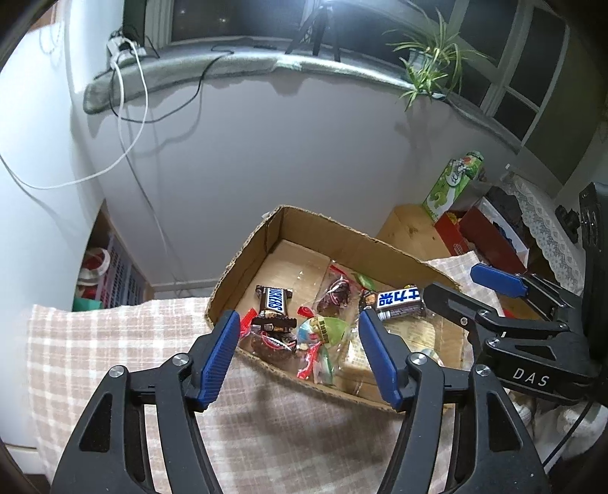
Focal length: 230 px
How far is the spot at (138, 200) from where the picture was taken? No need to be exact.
21 in
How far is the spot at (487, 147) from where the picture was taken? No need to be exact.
25 in
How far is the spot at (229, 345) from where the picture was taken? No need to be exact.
4 in
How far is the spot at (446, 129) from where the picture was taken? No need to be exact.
22 in
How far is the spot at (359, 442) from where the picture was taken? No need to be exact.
7 in
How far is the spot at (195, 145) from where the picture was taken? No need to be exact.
18 in
